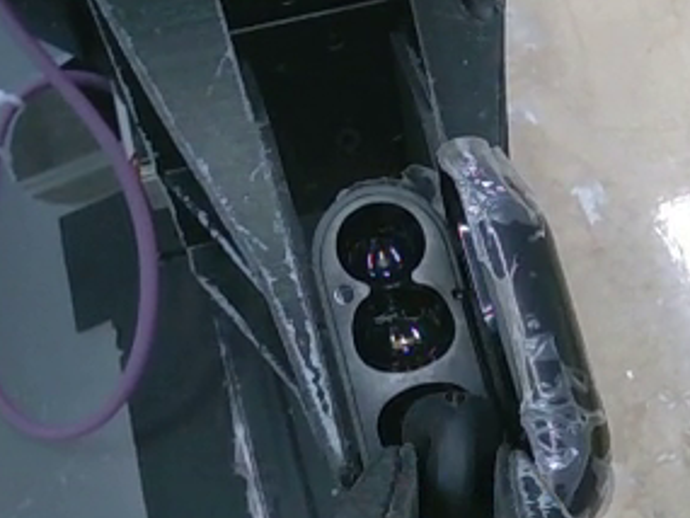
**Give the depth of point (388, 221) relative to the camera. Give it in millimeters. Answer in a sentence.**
The depth of point (388, 221) is 163 millimeters.

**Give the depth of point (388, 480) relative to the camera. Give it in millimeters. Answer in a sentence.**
The depth of point (388, 480) is 122 millimeters.

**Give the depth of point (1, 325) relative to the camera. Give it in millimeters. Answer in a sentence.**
The depth of point (1, 325) is 471 millimeters.

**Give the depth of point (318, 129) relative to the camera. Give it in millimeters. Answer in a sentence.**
The depth of point (318, 129) is 203 millimeters.

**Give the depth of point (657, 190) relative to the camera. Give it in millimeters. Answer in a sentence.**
The depth of point (657, 190) is 393 millimeters.

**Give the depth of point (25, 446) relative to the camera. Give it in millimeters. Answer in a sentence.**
The depth of point (25, 446) is 436 millimeters.

